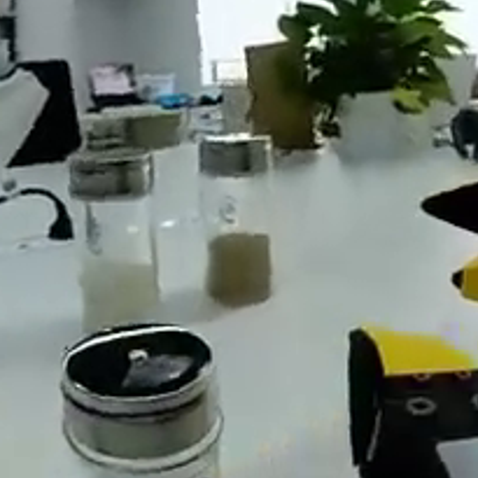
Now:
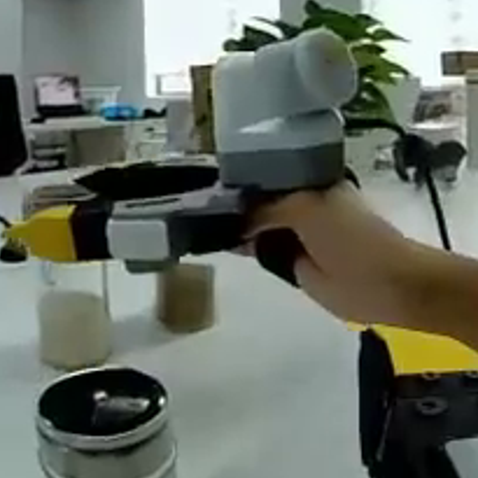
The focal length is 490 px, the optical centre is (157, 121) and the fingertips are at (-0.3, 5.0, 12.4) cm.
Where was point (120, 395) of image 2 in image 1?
[159, 353]
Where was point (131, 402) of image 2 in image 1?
[171, 361]
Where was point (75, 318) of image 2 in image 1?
[120, 286]
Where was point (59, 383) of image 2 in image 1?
[93, 345]
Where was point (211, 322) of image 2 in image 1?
[267, 295]
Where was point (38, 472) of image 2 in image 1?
[63, 445]
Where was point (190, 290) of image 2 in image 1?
[242, 258]
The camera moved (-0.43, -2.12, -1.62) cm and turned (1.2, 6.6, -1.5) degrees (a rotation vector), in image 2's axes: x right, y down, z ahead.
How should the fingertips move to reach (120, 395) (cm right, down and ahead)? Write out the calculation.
Match in image 1: (159, 353)
Lens distortion: too large to triangulate
Estimated depth ~ 13.9 cm
Right of the camera ~ -1.2 cm
Down from the camera ~ 8.8 cm
From the fingertips = (right, down, depth) - fingertips = (-1.2, 8.8, 13.9) - (-0.3, 5.0, 12.4) = (-0.9, 3.8, 1.5) cm
Between the fingers? no
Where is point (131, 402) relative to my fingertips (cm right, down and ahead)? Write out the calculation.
Match in image 1: (171, 361)
Lens distortion: too large to triangulate
Estimated depth ~ 13.5 cm
Right of the camera ~ -0.8 cm
Down from the camera ~ 8.8 cm
From the fingertips = (right, down, depth) - fingertips = (-0.8, 8.8, 13.5) - (-0.3, 5.0, 12.4) = (-0.5, 3.8, 1.1) cm
Between the fingers? no
